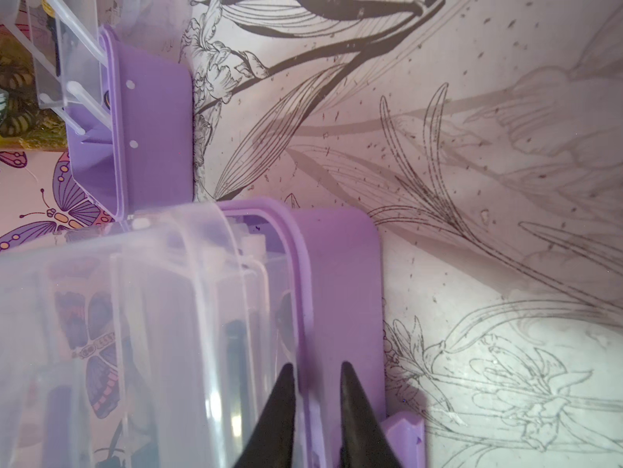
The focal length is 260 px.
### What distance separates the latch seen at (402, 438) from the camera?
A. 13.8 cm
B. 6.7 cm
A

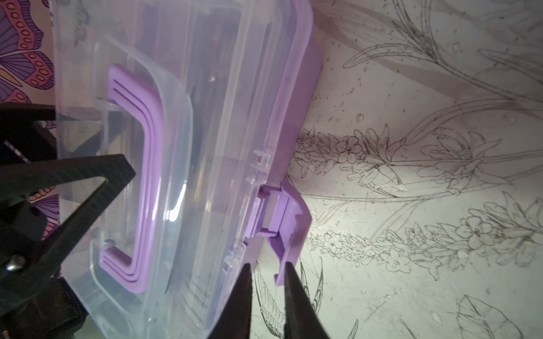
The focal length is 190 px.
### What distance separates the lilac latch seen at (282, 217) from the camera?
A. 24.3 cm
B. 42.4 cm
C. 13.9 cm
C

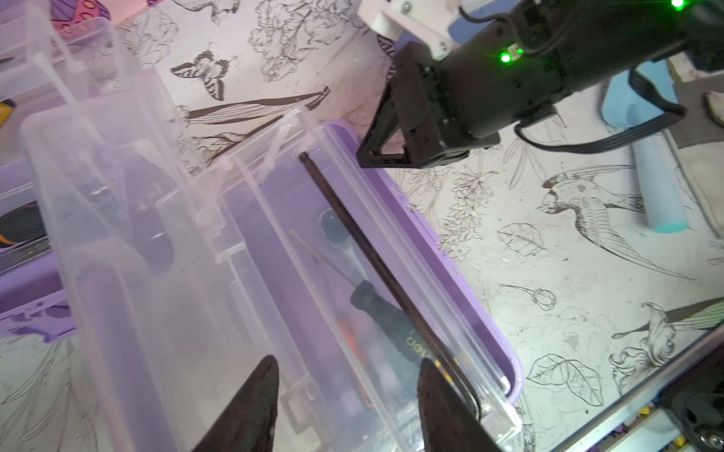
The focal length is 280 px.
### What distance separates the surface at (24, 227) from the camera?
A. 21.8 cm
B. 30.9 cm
B

